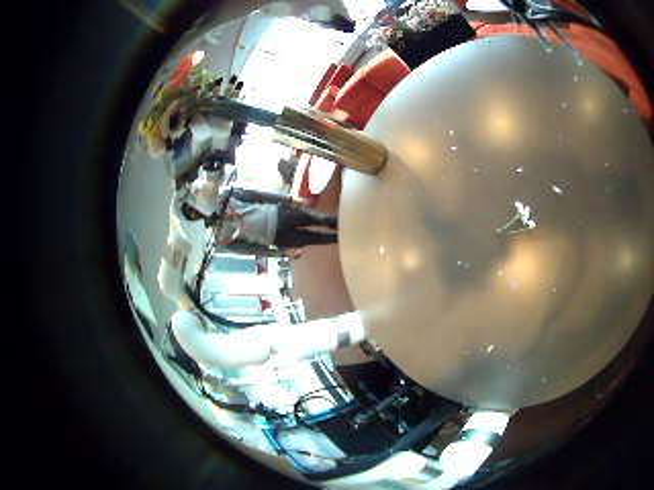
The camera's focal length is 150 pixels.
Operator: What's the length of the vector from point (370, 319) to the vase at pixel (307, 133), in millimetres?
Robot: About 468 millimetres.
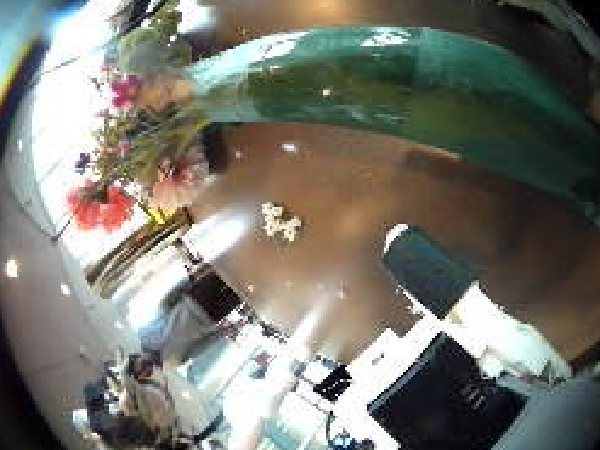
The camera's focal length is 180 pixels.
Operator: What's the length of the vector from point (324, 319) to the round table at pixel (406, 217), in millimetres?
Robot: About 215 millimetres.
